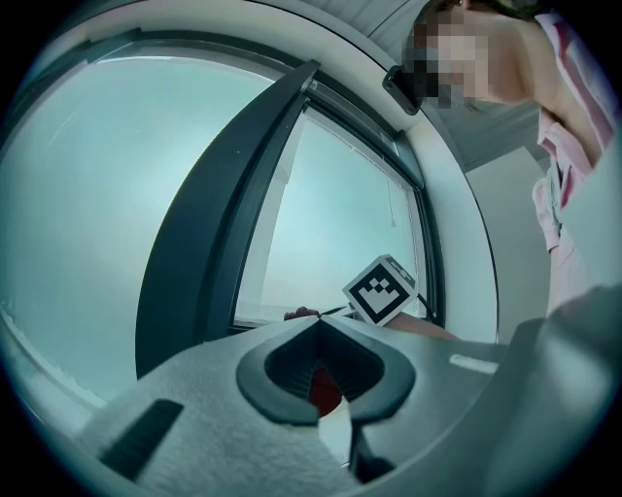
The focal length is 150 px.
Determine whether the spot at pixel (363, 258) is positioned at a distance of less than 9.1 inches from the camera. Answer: Nope.
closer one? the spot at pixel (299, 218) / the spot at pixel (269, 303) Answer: The spot at pixel (269, 303).
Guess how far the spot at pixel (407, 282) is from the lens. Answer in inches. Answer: Maybe 6.0 inches.
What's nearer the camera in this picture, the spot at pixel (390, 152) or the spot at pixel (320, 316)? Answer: Closer: the spot at pixel (320, 316)
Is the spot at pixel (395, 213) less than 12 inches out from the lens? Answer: Nope.
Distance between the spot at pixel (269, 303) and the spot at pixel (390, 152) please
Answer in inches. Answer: About 32.0 inches.
